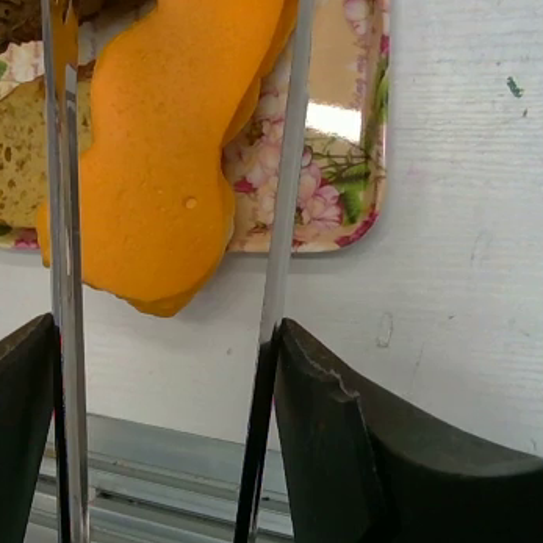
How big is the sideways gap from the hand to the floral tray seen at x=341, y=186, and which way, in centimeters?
Right 6.6 cm.
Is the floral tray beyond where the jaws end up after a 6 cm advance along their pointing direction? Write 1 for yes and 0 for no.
1
